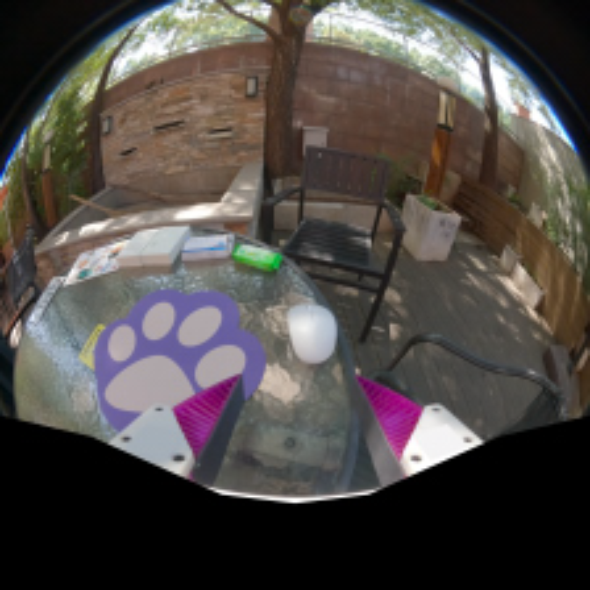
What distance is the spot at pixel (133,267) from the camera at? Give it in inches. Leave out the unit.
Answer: 15.7
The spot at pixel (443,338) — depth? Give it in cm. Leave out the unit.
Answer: 46.7
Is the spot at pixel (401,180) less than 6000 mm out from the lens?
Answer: Yes
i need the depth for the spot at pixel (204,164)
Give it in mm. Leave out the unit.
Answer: 2509
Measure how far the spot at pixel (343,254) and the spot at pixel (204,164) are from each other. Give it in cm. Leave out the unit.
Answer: 255.2
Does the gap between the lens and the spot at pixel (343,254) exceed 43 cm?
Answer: Yes
